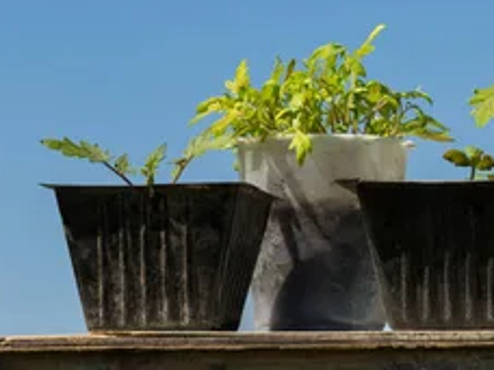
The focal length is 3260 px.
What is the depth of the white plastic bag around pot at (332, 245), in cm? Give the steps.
Edge pixels: (321, 135), (321, 330)
True size ≈ 11.0 cm
Apparent size = 330 - 135 = 195 px
Distance = focal length * true size / apparent size = 3260 * 11.0 / 195 = 183.9 cm
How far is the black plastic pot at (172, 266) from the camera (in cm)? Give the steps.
Edge pixels: (54, 198), (272, 198)
True size ≈ 11.9 cm
Apparent size = 272 - 54 = 218 px
Distance = focal length * true size / apparent size = 3260 * 11.9 / 218 = 178.0 cm
